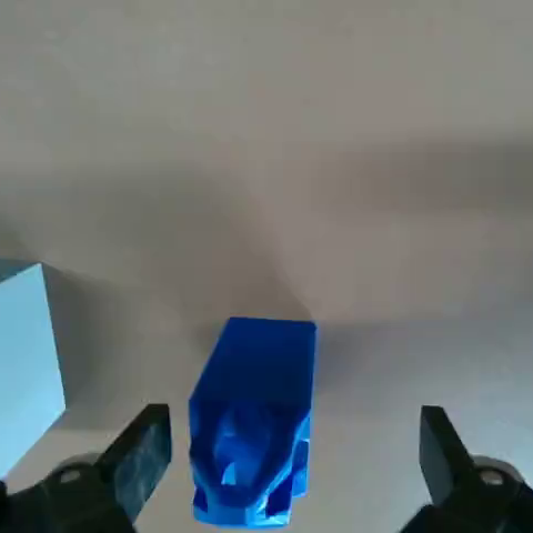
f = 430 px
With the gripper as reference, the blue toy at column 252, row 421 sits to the left.
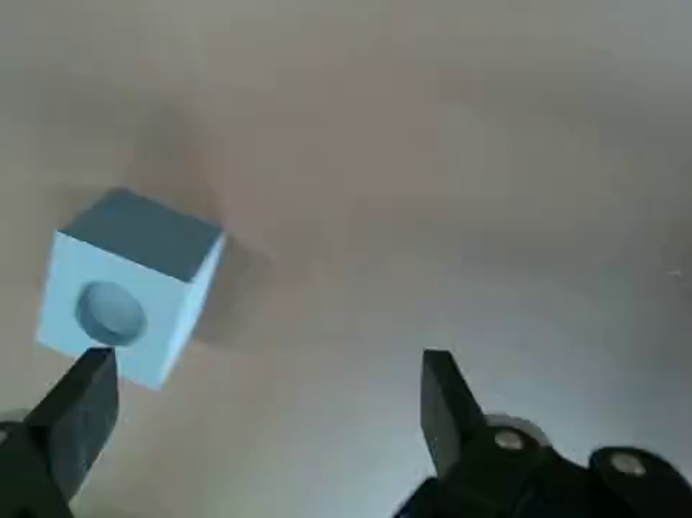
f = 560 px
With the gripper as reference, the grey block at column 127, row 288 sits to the left.
